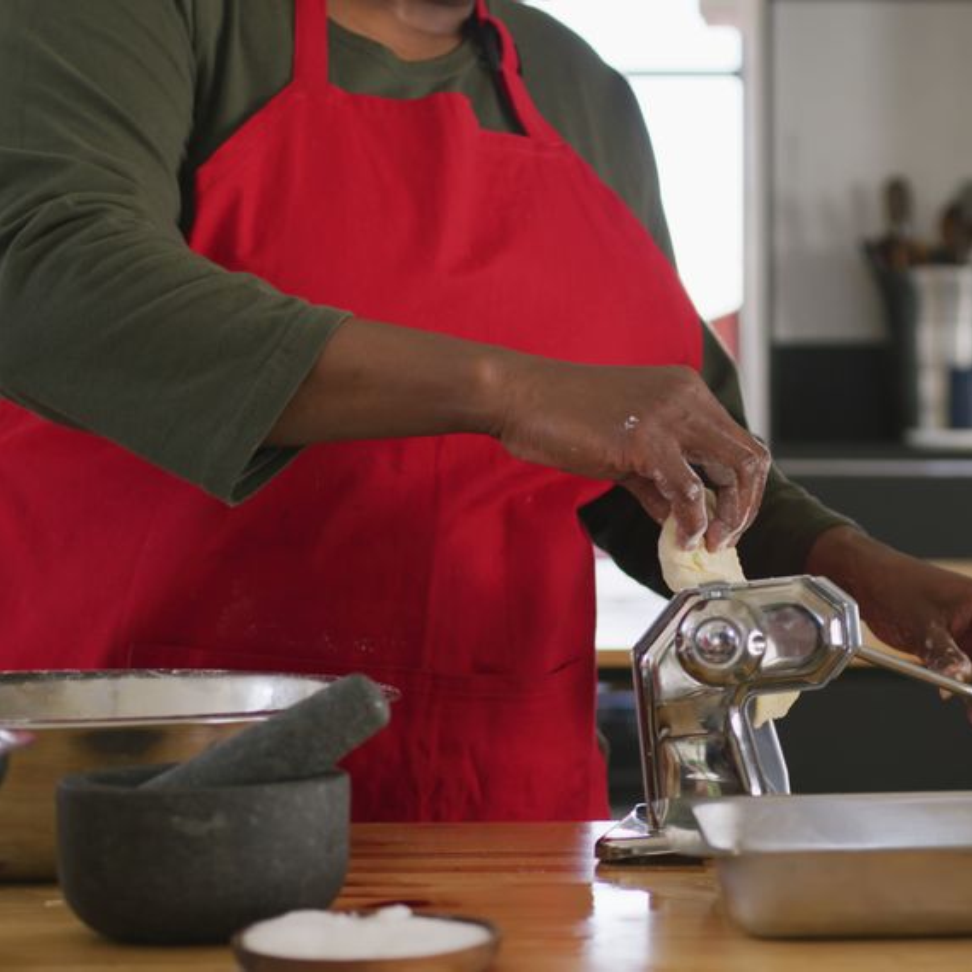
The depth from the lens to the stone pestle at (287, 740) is 1.5 meters.
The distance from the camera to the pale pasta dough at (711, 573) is 1.8 meters.
